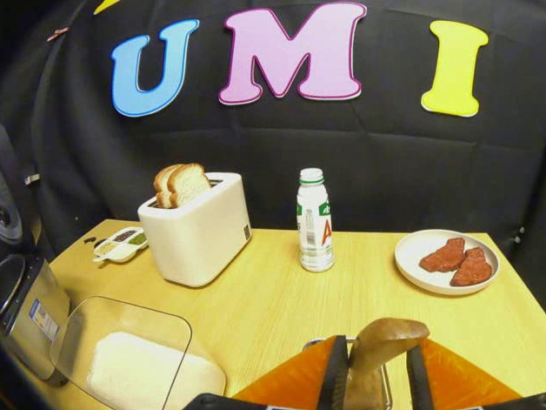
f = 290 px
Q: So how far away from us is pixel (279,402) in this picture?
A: 7.8 cm
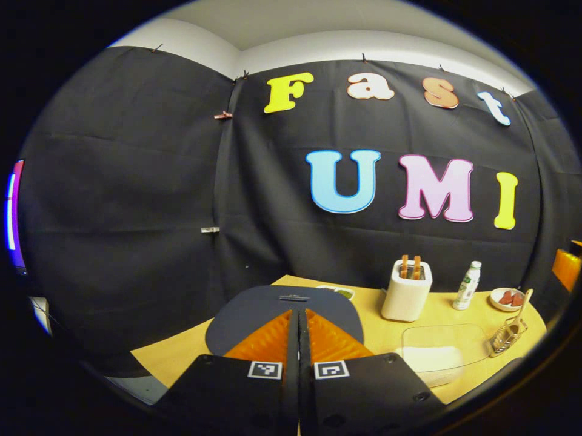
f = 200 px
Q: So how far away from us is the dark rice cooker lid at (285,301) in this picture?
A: 30.2 cm
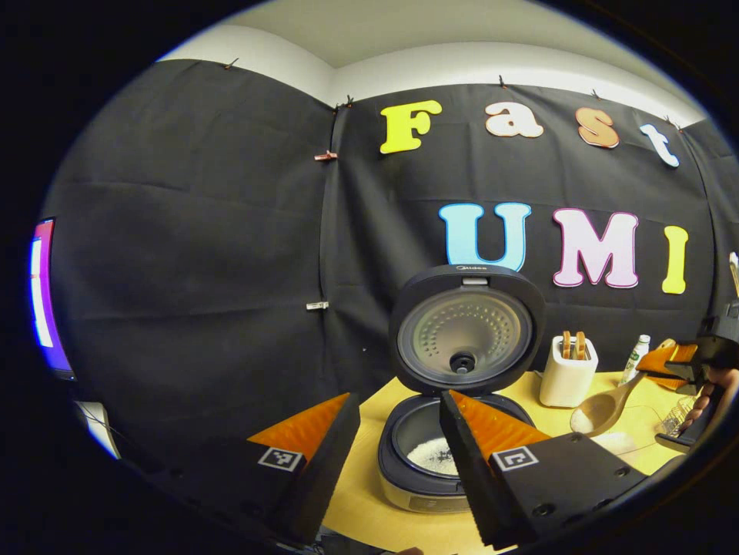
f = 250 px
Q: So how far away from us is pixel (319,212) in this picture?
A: 101.0 cm
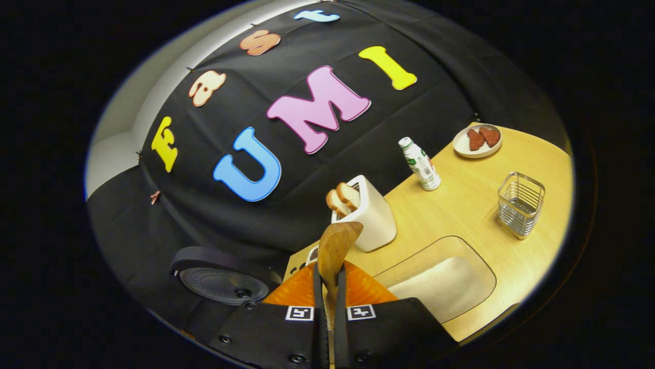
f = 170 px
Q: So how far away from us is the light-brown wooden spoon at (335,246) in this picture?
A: 11.6 cm
